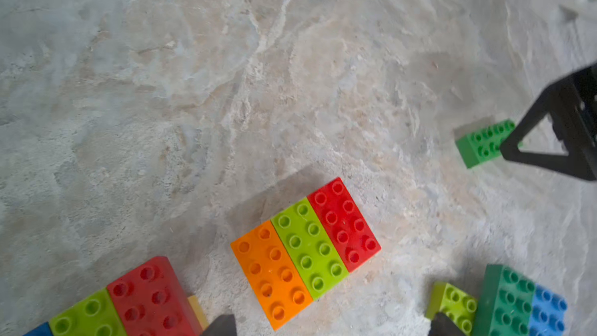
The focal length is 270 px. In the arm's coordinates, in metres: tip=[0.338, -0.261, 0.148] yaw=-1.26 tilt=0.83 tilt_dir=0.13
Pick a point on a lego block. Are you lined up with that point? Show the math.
Lego block: at (315, 257)
Where the gripper would land, going straight down: (306, 297)
Gap right in the picture ≈ 0.006 m
Gap up in the picture ≈ 0.024 m
Picture right, in the arm's axes = (cos(yaw), sin(yaw)) = (cos(-1.26), sin(-1.26)) = (0.306, -0.952)
Picture up, in the arm's axes = (-sin(yaw), cos(yaw)) = (0.952, 0.306)
Move = gap right · picture right + gap up · picture up = 0.006 · (0.306, -0.952) + 0.024 · (0.952, 0.306) = (0.025, 0.002) m
Target = tip + move = (0.338, -0.261) + (0.025, 0.002) = (0.363, -0.259) m
Length of the move = √(0.025² + 0.002²) = 0.025 m
Lined up (within 0.02 m)? 0.025 ≥ 0.02, so no
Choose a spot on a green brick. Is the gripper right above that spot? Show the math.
Green brick: at (88, 330)
Where the gripper would land, going straight down: (306, 297)
Gap right in the picture ≈ -0.128 m
Gap up in the picture ≈ -0.015 m
Picture right, in the arm's axes = (cos(yaw), sin(yaw)) = (cos(-1.26), sin(-1.26)) = (0.306, -0.952)
Picture up, in the arm's axes = (-sin(yaw), cos(yaw)) = (0.952, 0.306)
Move = gap right · picture right + gap up · picture up = -0.128 · (0.306, -0.952) + (-0.015) · (0.952, 0.306) = (-0.053, 0.117) m
Target = tip + move = (0.338, -0.261) + (-0.053, 0.117) = (0.285, -0.144) m
Length of the move = √((-0.053)² + 0.117²) = 0.128 m
Lined up (within 0.02 m)? 0.128 ≥ 0.02, so no
